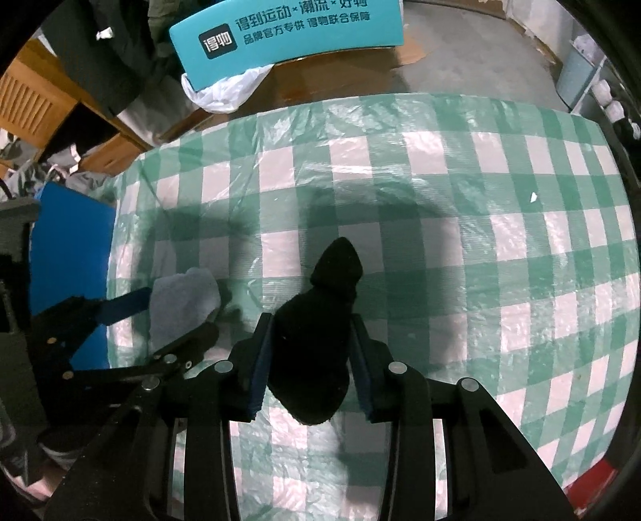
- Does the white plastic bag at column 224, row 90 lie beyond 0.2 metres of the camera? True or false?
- true
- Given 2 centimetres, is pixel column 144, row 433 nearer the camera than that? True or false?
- false
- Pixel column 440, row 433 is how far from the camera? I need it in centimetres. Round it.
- Roughly 13 centimetres.
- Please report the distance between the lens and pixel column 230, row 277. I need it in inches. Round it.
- Pixel column 230, row 277 sits about 7 inches away.
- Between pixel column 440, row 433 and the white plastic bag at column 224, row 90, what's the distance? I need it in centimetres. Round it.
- My estimate is 49 centimetres.
